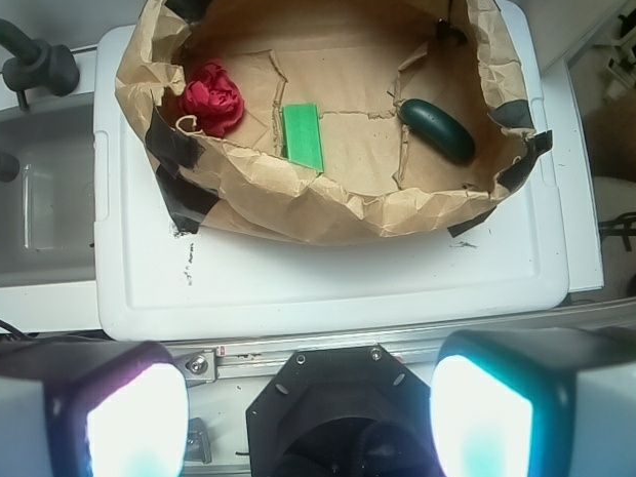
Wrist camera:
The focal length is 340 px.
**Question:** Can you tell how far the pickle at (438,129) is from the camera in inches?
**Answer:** 11.2 inches

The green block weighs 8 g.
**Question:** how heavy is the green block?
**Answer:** 8 g

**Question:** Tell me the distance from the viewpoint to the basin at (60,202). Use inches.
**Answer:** 11.6 inches

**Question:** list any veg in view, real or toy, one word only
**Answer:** Cucumber

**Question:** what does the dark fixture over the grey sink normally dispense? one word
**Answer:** Water

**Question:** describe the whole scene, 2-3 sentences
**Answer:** An open brown paper bag with its rim rolled down sits on a white plastic lid, holding a crumpled red item, a bright green block and a dark green cucumber-like object. A grey sink with a dark faucet is on the left. Two brightly lit gripper fingers show at the bottom corners.

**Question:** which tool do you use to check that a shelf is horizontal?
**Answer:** A spirit level

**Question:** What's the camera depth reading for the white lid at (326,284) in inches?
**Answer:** 11.5 inches

